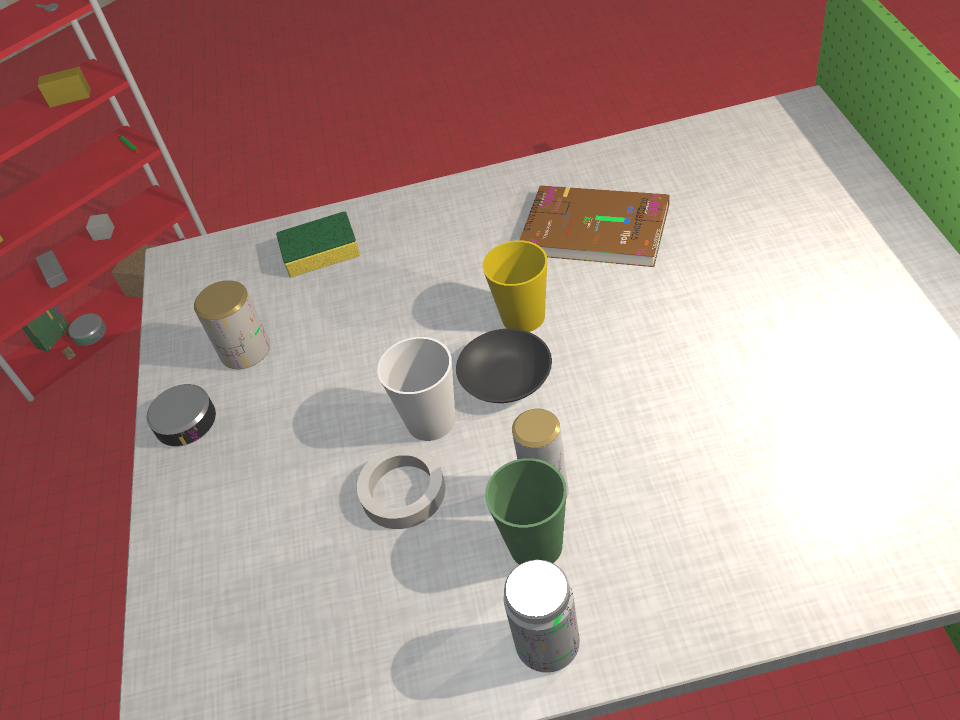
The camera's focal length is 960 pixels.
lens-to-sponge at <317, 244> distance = 1.4 m
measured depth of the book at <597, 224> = 1.4 m
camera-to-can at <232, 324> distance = 1.3 m
